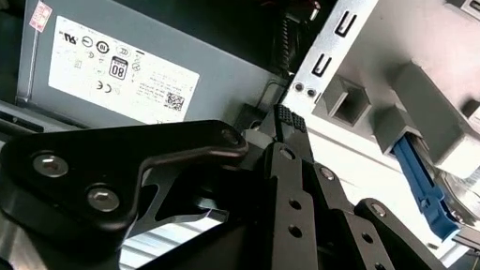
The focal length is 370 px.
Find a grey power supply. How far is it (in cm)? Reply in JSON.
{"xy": [134, 40], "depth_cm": 19.3}
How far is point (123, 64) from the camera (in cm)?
20.0
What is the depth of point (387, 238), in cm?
10.9
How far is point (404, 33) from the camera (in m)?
0.335
